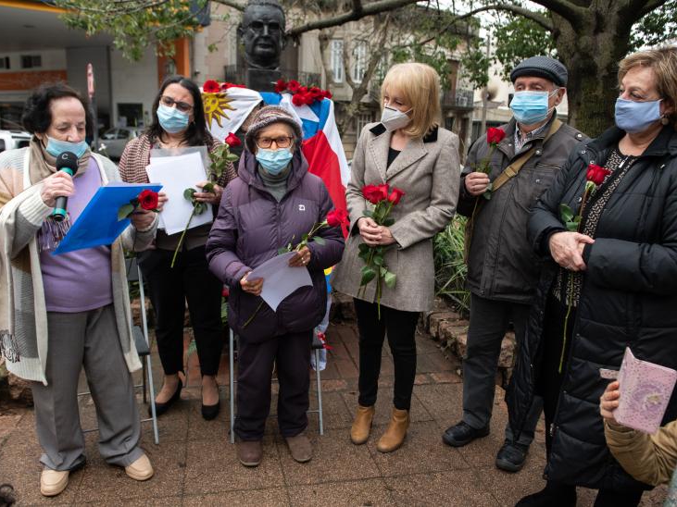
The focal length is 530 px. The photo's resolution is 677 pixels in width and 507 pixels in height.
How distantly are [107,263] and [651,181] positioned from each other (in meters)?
2.39

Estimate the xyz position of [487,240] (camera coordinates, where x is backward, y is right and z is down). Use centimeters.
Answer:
(-282, 79, -7)

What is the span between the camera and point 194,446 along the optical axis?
9.82ft

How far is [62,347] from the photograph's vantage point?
2.48 meters

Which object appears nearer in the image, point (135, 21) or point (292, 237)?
point (292, 237)

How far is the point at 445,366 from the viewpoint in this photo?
414 cm

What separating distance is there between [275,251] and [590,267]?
1421 mm

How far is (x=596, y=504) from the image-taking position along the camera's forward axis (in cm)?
220

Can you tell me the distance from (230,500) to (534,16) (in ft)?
21.9

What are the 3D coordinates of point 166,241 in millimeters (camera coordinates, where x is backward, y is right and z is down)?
(-2995, -978, -71)

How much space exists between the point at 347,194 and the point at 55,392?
70.6 inches

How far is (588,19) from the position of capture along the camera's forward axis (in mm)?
5118

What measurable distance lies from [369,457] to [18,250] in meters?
2.04

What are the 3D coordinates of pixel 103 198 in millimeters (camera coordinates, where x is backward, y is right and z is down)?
(-2177, -971, -228)

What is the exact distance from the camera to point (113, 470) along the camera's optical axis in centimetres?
276

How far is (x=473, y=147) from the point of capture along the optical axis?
9.94 feet

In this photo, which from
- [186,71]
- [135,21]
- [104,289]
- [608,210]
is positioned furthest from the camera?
[186,71]

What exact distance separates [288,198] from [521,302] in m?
1.32

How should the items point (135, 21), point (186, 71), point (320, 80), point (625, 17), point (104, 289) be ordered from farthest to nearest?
point (320, 80), point (186, 71), point (135, 21), point (625, 17), point (104, 289)

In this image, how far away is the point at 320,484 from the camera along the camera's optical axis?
107 inches

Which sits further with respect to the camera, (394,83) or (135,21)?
(135,21)

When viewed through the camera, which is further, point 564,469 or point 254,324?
point 254,324

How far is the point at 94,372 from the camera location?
8.61 feet
